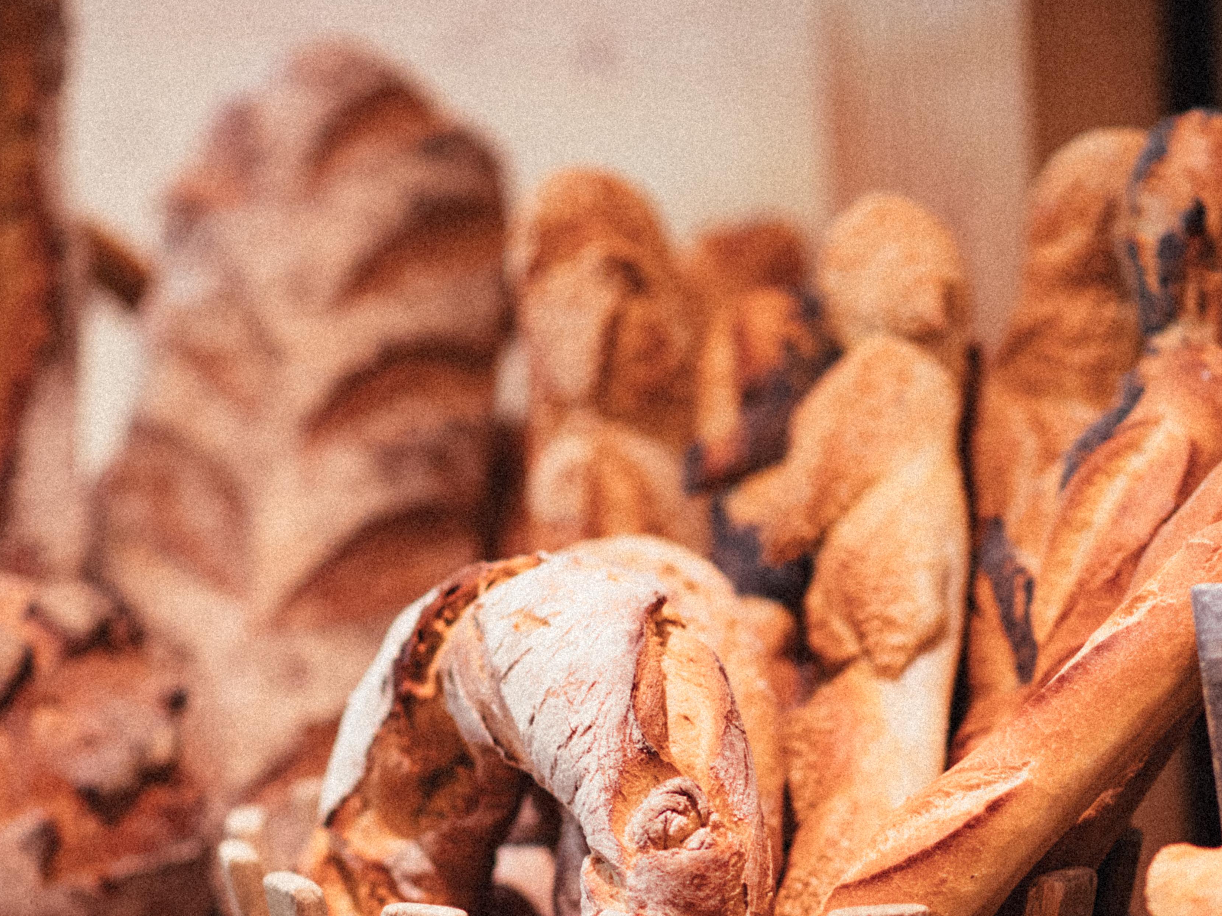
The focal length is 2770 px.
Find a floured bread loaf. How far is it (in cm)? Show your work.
Location: (308, 394)
Opposite edges: (234, 789), (368, 52)
Apparent size = sqrt((368 - 234)^2 + (789 - 52)^2) = 749 px
Actual size: about 36.6 cm
Depth = focal length * actual size / apparent size = 2770 * 36.6 / 749 = 135.4 cm
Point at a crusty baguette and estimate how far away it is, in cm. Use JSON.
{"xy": [1063, 747], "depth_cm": 89.4}
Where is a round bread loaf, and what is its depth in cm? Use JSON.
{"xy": [13, 766], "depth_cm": 117.0}
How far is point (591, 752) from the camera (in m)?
0.92
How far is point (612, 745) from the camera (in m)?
0.91
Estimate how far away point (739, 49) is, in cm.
146.0
